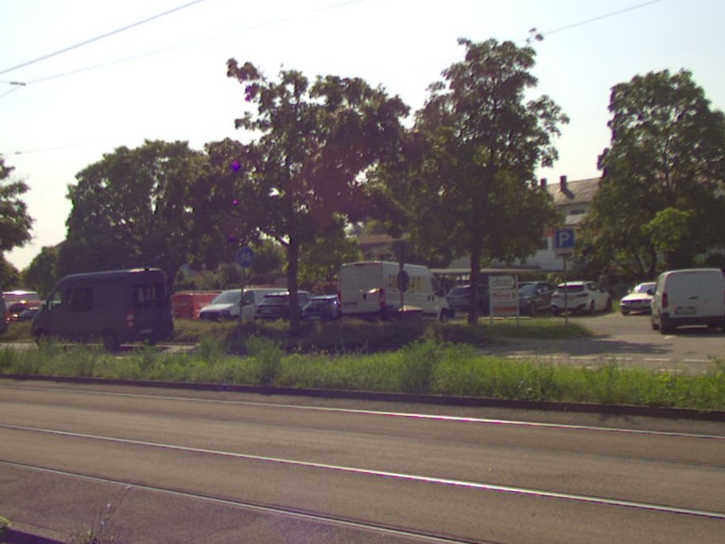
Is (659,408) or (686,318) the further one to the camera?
(686,318)

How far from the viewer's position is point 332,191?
1008 inches

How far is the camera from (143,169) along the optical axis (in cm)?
6202

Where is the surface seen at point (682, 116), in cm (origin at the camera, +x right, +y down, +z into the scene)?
(1776, -847, 5249)

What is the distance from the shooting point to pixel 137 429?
34.5 ft

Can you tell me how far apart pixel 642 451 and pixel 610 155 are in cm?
4798

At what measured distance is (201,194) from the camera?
2807cm

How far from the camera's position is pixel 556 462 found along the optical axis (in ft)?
26.2

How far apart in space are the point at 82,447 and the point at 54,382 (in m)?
7.34

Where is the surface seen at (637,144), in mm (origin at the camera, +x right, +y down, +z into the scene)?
(16229, -7399, 55386)

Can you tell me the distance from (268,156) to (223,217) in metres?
2.47

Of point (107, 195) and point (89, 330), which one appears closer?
point (89, 330)

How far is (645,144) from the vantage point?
5780cm

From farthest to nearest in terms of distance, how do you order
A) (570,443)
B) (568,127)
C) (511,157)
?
(511,157) → (568,127) → (570,443)

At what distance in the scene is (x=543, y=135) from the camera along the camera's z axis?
2965cm

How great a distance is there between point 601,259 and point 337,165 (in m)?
35.2

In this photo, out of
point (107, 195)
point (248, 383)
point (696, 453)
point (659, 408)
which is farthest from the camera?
point (107, 195)

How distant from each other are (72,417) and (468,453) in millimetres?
6121

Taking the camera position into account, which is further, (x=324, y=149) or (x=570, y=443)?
(x=324, y=149)

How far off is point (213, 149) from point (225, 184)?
1.69m

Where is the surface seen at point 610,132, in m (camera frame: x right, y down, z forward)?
(14.60, -8.11, 54.97)

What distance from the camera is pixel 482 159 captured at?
31452 mm

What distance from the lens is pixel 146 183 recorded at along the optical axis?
61.5m
